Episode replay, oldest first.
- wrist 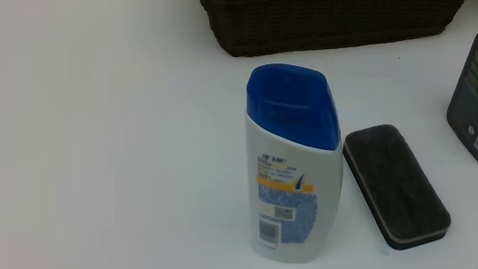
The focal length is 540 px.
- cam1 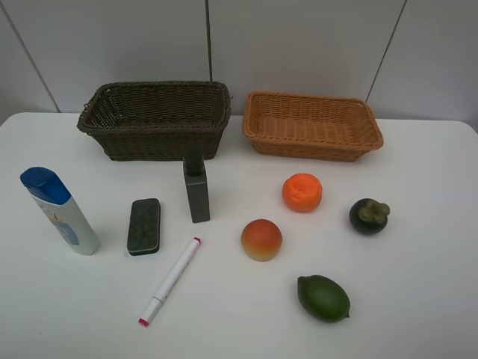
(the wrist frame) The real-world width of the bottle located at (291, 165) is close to 2.2 in.
